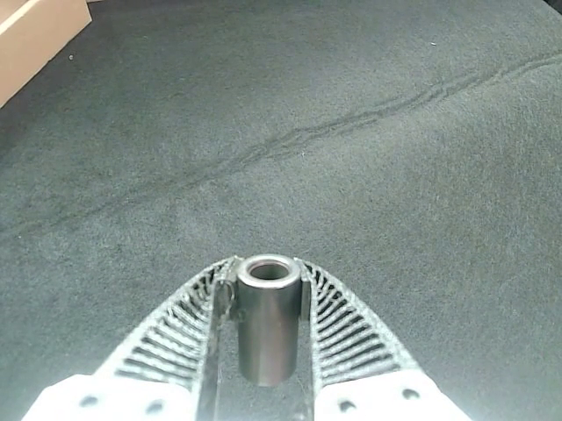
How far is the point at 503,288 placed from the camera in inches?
9.94

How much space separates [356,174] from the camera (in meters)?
0.28

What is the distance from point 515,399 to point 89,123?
315mm

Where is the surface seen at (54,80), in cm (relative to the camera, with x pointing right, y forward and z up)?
(-16.3, 29.3, 9.1)

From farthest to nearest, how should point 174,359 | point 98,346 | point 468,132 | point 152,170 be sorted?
1. point 468,132
2. point 152,170
3. point 98,346
4. point 174,359

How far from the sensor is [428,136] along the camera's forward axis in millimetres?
309

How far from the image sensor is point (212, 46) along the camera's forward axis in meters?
0.33

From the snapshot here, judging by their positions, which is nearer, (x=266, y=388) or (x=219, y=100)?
(x=266, y=388)

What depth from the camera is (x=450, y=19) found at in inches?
15.29

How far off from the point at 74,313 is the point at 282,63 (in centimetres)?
24.0

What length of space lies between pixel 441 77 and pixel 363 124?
0.10 metres

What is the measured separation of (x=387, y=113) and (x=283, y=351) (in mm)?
241

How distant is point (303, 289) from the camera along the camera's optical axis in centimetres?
12.1

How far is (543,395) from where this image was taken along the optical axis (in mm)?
224

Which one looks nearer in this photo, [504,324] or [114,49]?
[504,324]

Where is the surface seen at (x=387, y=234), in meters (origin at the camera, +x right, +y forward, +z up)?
(0.072, 0.263, -0.020)

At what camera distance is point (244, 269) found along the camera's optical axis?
12.1 centimetres
